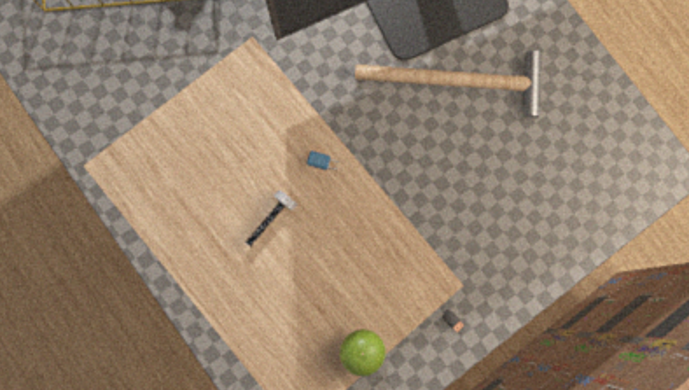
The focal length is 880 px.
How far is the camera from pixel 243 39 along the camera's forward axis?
1465mm

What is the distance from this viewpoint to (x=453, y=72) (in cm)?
143.3

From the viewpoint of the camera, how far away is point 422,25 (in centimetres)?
145.6

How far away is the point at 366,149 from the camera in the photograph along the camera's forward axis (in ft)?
4.727

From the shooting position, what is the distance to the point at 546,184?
143.2 centimetres

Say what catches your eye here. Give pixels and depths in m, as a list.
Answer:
- hammer (467, 79): 1.429 m

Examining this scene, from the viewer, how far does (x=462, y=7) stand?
146.0 cm

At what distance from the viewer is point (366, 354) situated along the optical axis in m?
1.337

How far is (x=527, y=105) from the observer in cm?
142.6
